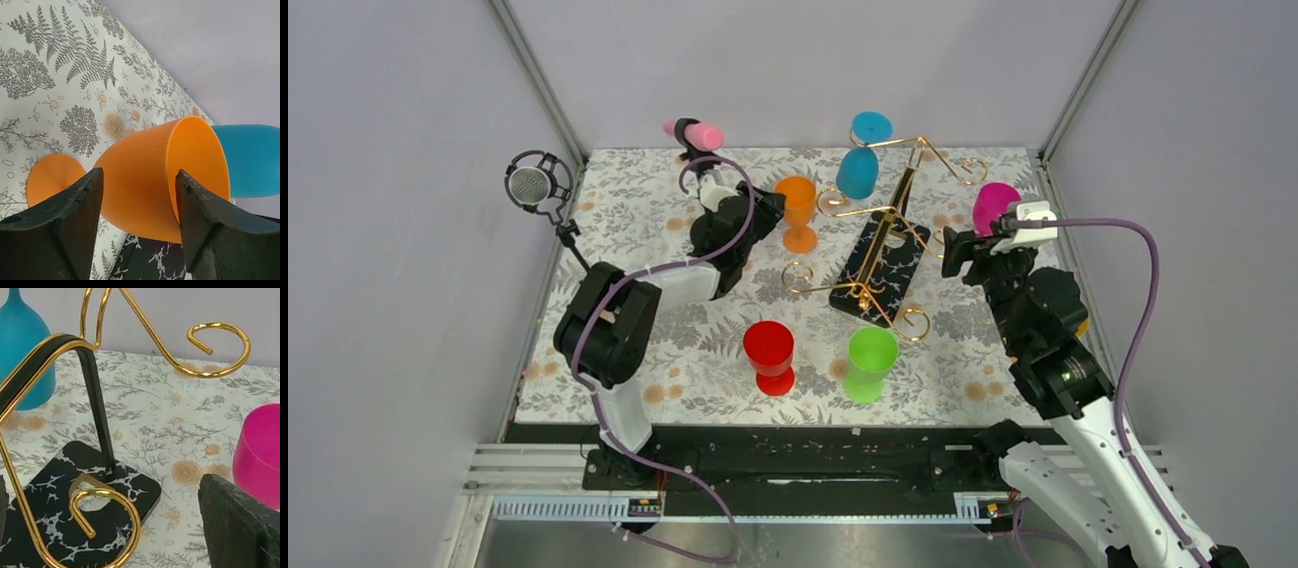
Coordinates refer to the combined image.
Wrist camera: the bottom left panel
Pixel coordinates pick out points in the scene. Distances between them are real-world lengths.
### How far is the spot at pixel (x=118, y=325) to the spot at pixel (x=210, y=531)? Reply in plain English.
A string stretched from the spot at pixel (x=118, y=325) to the spot at pixel (x=210, y=531) would measure 0.603 m.

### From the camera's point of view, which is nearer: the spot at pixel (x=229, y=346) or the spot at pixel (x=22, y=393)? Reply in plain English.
Between the spot at pixel (x=229, y=346) and the spot at pixel (x=22, y=393), the one that comes first in depth is the spot at pixel (x=22, y=393).

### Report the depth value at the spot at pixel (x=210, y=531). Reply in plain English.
The z-distance from the camera to the spot at pixel (x=210, y=531) is 0.139 m.

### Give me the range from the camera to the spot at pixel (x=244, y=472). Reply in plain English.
The camera sees the spot at pixel (x=244, y=472) at a depth of 0.414 m.

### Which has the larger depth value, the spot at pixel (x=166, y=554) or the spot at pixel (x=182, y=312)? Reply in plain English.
Of the spot at pixel (x=166, y=554) and the spot at pixel (x=182, y=312), the one with the larger depth is the spot at pixel (x=182, y=312).

